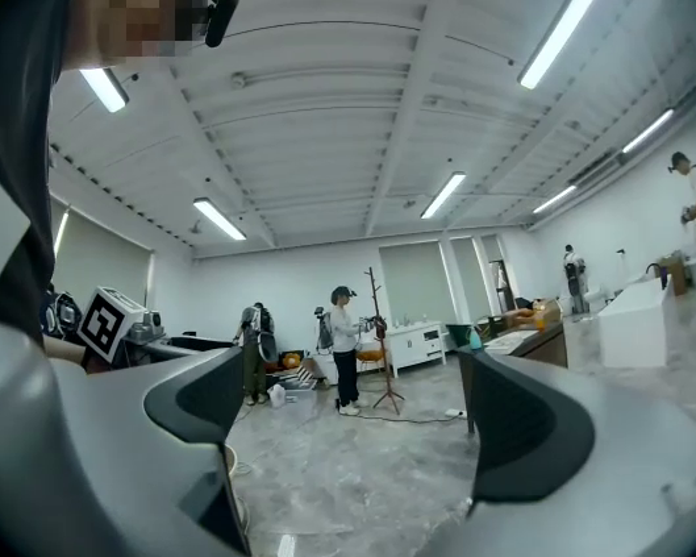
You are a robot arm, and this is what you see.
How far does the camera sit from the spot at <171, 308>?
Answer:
approx. 304cm
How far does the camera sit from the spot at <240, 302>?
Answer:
approx. 364cm
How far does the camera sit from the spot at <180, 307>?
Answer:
approx. 329cm
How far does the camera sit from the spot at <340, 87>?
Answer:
approx. 118cm
